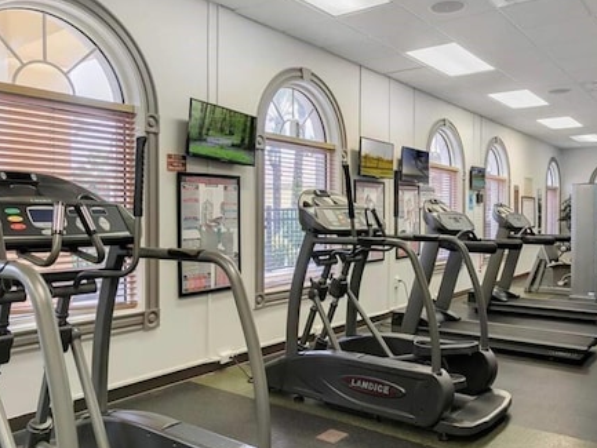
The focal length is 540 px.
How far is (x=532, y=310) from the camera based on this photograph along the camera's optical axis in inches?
271

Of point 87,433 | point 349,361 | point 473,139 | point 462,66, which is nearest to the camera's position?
point 87,433

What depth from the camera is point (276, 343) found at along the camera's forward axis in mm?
5089

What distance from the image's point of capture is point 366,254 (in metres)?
4.17

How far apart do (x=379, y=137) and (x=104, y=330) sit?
4619 millimetres

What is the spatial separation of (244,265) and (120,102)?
1.66 m

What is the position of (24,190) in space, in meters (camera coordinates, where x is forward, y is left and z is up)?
(2.18, 1.06, 0.13)

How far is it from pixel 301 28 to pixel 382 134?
75.9 inches

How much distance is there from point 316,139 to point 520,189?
6.56 metres

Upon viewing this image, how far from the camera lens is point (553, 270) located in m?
11.3

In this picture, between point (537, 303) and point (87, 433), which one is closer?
point (87, 433)

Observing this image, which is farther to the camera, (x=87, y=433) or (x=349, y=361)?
(x=349, y=361)

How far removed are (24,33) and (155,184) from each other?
124 cm

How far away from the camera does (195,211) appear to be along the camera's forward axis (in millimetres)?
4330

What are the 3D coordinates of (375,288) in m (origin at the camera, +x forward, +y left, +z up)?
(6.37, -0.93, -0.78)

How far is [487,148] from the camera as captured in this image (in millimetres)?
9290

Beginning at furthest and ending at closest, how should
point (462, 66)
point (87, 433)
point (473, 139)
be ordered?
point (473, 139) → point (462, 66) → point (87, 433)

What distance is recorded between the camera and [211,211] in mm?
4455

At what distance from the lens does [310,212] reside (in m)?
3.79

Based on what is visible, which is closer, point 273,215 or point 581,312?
point 273,215

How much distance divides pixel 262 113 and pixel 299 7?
0.95 m

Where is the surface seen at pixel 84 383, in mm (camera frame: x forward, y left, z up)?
(2034, 787, -593)

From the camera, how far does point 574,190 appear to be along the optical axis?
308 inches
